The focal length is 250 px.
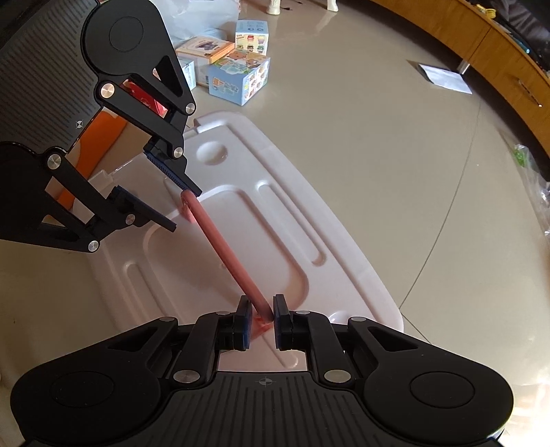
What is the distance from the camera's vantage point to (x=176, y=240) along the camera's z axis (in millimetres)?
191

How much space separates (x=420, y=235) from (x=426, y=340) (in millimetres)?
186

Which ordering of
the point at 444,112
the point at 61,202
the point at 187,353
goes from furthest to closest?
1. the point at 444,112
2. the point at 61,202
3. the point at 187,353

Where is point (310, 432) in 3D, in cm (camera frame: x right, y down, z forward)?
(0.9, 3.7, 3.9)

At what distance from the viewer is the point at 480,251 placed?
40.3cm

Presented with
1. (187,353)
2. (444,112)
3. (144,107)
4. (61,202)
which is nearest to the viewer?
(187,353)

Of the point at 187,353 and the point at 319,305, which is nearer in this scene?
the point at 187,353

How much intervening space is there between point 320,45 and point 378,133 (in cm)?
36.5

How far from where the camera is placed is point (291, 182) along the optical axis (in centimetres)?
21.0

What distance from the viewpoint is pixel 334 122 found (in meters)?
0.461

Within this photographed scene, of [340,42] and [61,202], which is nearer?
[61,202]

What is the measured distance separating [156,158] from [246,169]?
9.3 centimetres

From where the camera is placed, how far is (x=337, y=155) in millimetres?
434

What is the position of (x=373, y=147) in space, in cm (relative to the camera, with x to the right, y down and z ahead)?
(22.2, -18.3, 45.1)

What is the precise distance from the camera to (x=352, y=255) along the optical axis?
0.194m

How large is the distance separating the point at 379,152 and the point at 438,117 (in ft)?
1.050

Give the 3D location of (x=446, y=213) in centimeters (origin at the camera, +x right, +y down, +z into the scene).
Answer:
(37.6, -5.4, 42.2)

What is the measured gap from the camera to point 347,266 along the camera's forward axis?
0.627 feet

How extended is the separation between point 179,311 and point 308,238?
11.2 cm

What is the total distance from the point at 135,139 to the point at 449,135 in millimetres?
749

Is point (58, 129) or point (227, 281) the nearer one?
point (58, 129)

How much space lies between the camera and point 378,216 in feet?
1.317

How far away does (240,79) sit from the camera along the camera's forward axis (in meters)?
0.391
